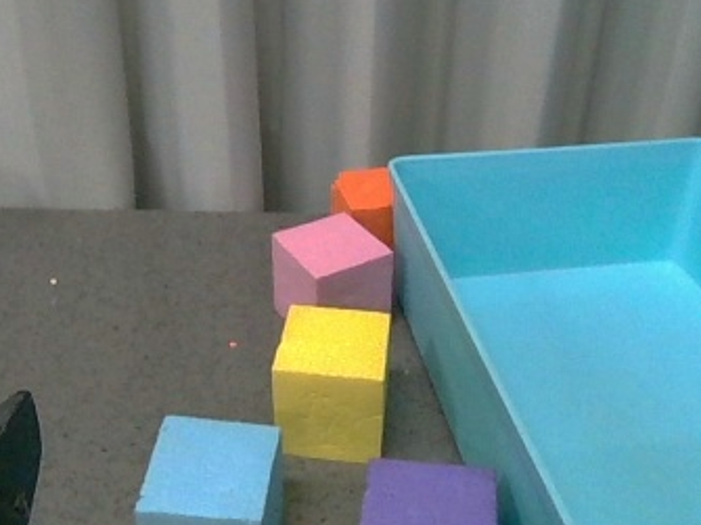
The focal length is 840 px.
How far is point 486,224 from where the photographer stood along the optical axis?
60.7cm

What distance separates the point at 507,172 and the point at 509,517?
272 mm

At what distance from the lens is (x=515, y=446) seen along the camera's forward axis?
1.195 feet

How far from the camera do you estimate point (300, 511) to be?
17.37 inches

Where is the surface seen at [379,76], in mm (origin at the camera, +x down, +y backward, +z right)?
(-150, -669, 23)

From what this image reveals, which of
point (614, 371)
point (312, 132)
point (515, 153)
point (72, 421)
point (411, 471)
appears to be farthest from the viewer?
point (312, 132)

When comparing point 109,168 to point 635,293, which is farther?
point 109,168

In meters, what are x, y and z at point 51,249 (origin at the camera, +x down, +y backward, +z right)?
(-0.010, -0.642, -0.235)

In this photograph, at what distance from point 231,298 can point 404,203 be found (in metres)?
0.150

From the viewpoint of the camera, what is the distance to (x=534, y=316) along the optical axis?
587mm

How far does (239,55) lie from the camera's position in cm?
63.5

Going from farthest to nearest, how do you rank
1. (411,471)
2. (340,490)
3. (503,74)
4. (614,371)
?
(503,74) > (614,371) > (340,490) > (411,471)

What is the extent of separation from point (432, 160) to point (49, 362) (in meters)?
0.287

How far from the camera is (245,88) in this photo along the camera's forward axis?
2.148 feet

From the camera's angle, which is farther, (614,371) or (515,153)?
(515,153)

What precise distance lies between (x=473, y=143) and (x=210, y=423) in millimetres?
408

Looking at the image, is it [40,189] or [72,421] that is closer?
[72,421]

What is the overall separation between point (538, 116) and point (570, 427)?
27.5cm

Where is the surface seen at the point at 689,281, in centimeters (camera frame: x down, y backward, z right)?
(1.3, -62.7, 24.8)

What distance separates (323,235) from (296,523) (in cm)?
19.2

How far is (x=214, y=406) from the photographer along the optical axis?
501mm

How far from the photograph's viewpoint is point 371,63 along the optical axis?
66.0 centimetres

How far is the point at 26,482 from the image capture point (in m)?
0.094
